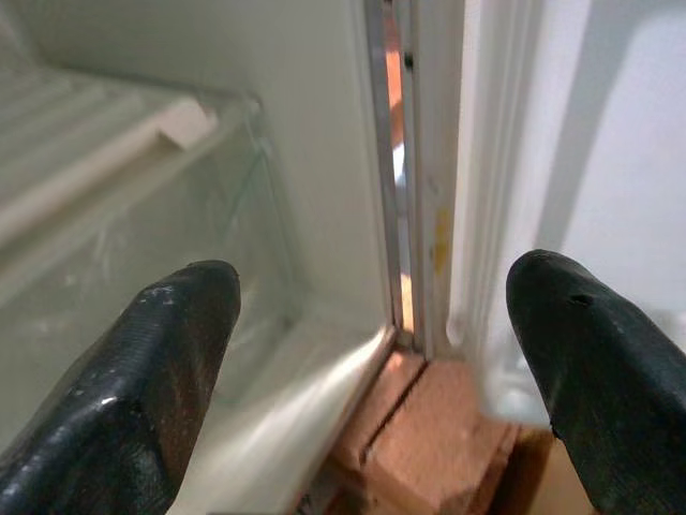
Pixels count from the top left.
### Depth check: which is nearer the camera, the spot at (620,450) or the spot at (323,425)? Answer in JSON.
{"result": "spot at (620,450)"}

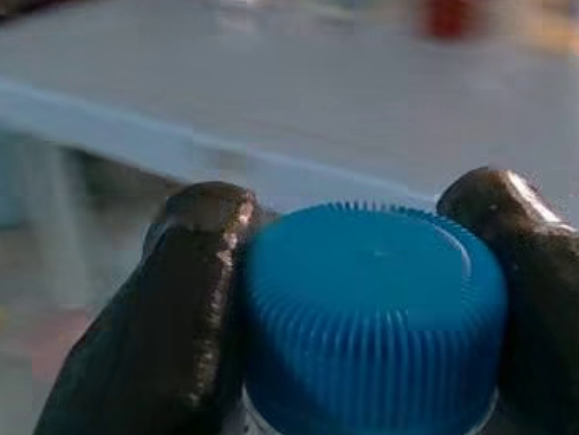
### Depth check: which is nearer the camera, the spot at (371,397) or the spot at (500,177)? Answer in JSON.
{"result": "spot at (371,397)"}

